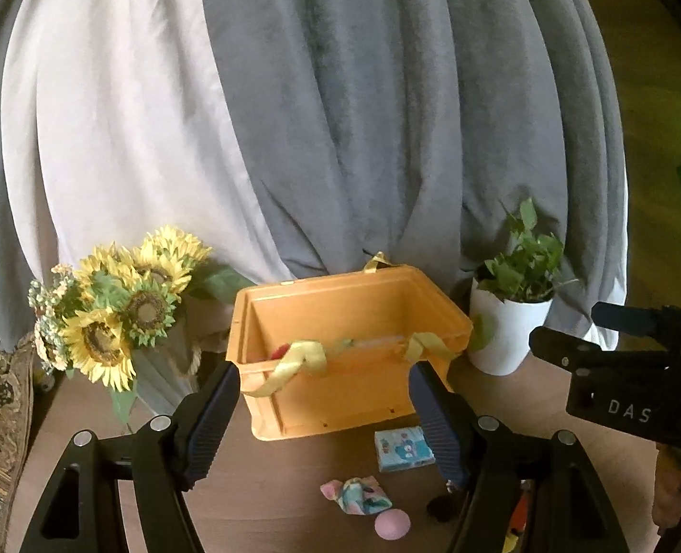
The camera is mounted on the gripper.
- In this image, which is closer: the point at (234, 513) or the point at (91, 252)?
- The point at (234, 513).
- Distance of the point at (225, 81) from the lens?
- 359 millimetres.
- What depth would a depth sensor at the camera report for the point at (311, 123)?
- 346 millimetres.
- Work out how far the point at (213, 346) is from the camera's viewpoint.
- 515 millimetres.
